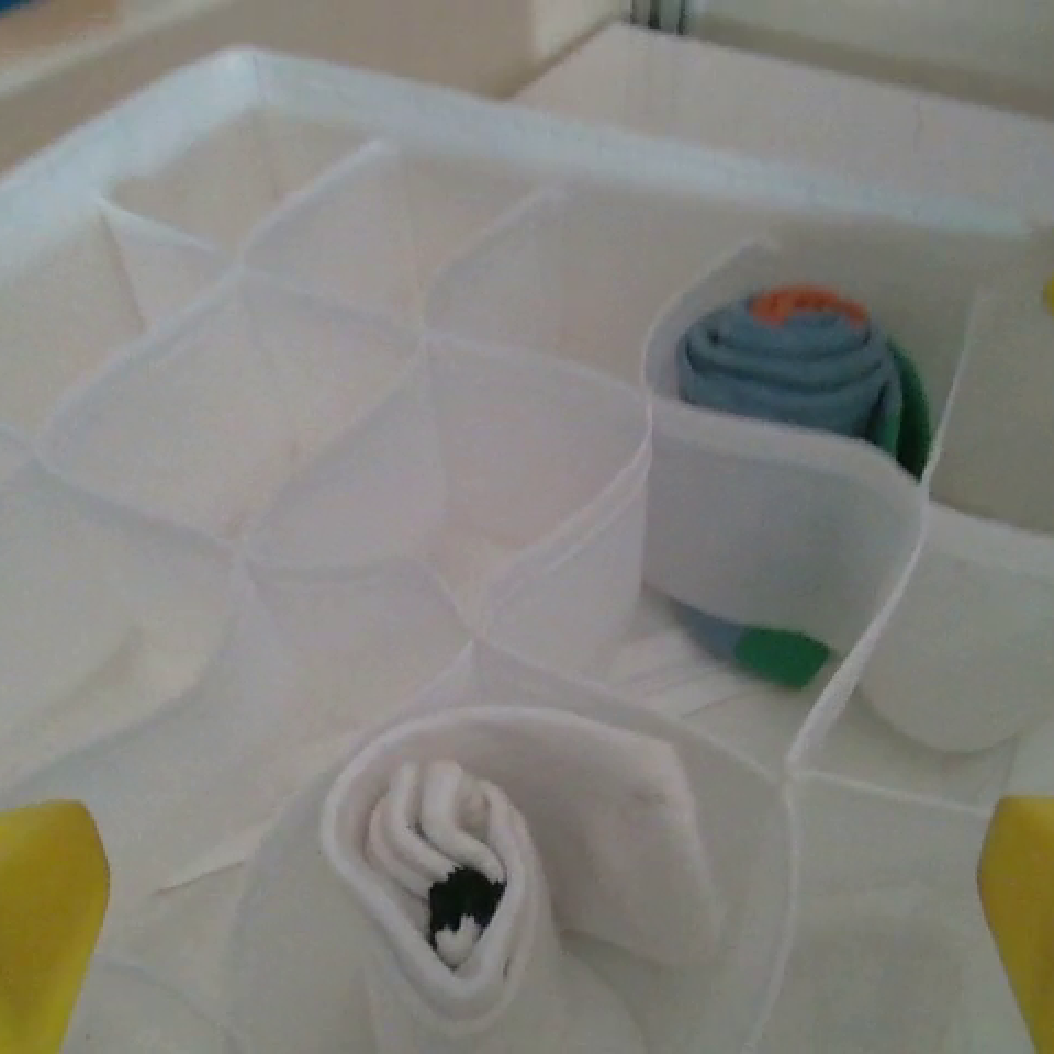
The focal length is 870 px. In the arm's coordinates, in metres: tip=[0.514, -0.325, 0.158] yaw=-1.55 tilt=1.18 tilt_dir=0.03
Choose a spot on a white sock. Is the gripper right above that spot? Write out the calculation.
White sock: at (449, 868)
Going straight down, the gripper lands at: (550, 977)
Error right in the picture ≈ -0.017 m
Error up in the picture ≈ 0.015 m
Picture right, in the arm's axes = (cos(yaw), sin(yaw)) = (cos(-1.55), sin(-1.55)) = (0.021, -1.000)
Picture up, in the arm's axes = (-sin(yaw), cos(yaw)) = (1.000, 0.021)
Move = error right × picture right + error up × picture up = -0.017 × (0.021, -1.000) + 0.015 × (1.000, 0.021) = (0.015, 0.017) m
New position = tip + move = (0.514, -0.325) + (0.015, 0.017) = (0.529, -0.308) m
Length of the move = √(0.015² + 0.017²) = 0.023 m
Lined up (within 0.02 m)? 0.023 ≥ 0.02, so no
